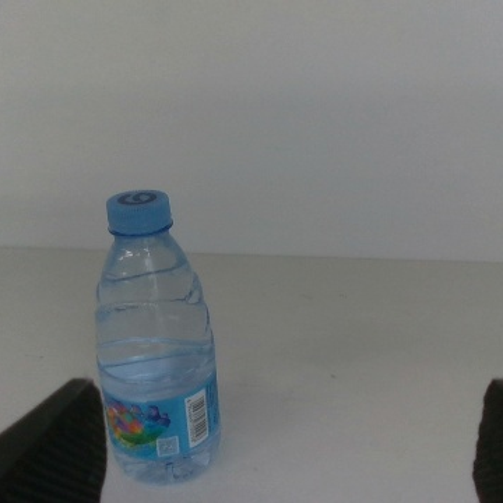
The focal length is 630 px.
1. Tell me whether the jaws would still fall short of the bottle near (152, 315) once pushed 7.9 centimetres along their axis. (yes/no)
yes
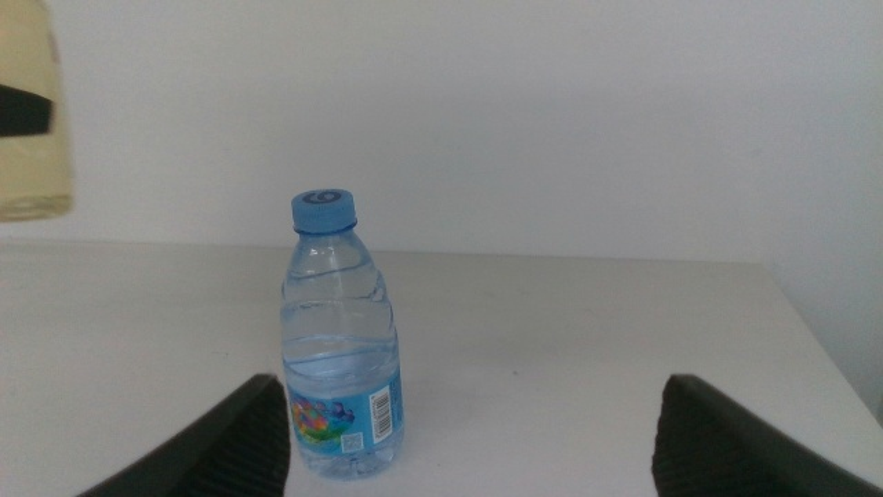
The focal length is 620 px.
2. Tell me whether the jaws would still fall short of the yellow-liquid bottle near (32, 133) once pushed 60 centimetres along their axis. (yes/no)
no
